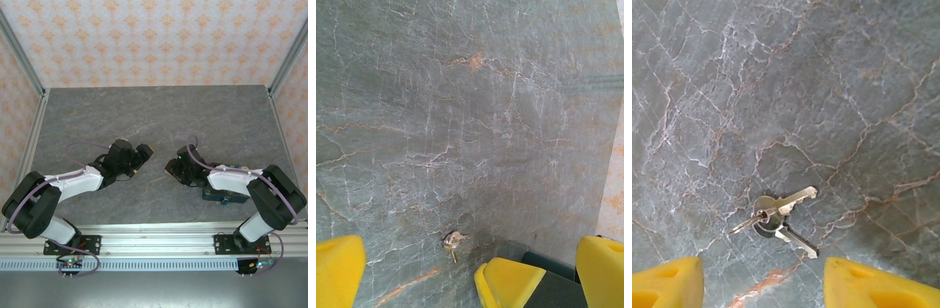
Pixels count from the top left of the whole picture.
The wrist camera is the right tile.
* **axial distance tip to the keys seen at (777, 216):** 0.03 m
